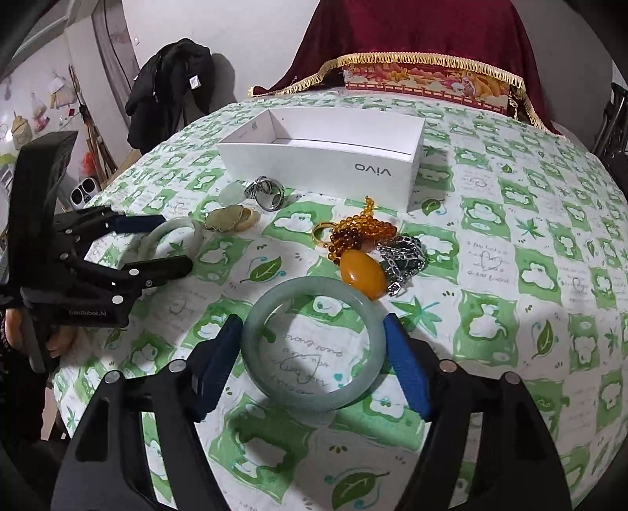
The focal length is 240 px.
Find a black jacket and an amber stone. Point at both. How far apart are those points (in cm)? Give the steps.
Black jacket: pixel (153, 107), depth ≈ 71.4 cm
Amber stone: pixel (360, 270), depth ≈ 13.3 cm
Gap in the image plane ≈ 96.1 cm
Depth gap = 71.4 - 13.3 = 58.1 cm
Total distance = √(gap in the image plane² + depth gap²) = √(96.1² + 58.1²) = 112.3 cm
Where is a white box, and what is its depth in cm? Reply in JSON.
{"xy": [343, 153], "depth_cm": 15.9}
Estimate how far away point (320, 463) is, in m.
0.077
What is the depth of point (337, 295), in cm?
12.8
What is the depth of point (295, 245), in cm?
16.6
